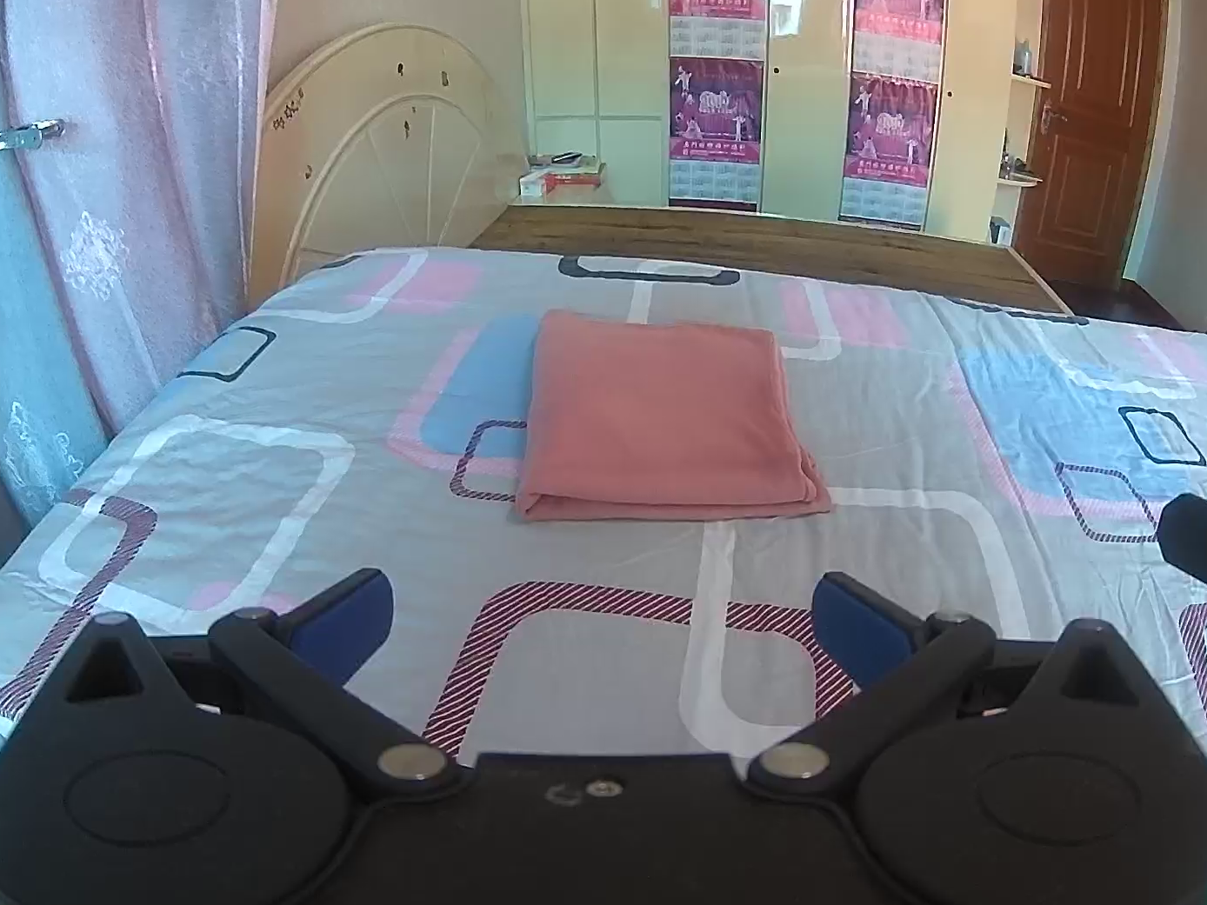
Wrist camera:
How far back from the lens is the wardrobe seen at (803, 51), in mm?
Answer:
about 2271 mm
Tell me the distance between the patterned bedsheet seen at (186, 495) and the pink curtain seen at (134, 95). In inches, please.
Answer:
about 17.4 in
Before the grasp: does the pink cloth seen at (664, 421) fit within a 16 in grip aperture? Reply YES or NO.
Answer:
YES
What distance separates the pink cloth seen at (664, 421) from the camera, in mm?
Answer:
about 556 mm
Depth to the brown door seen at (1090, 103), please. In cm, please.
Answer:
about 240.3 cm
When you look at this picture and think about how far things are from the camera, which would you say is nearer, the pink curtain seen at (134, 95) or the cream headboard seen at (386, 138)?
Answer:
the pink curtain
